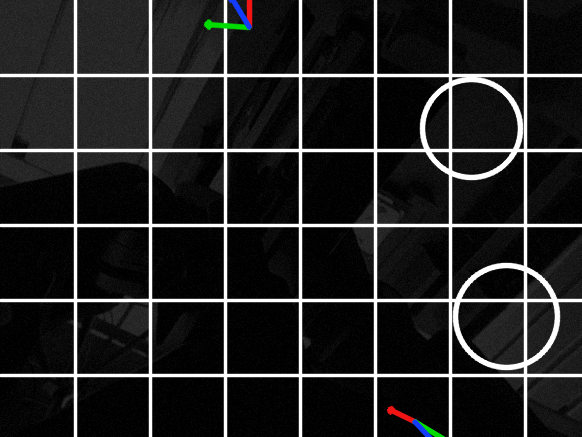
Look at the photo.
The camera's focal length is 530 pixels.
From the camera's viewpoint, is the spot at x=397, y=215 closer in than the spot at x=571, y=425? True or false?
true
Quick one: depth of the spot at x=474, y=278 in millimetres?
roughly 315 millimeters
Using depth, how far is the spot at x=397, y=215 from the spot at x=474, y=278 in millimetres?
roughly 67 millimeters
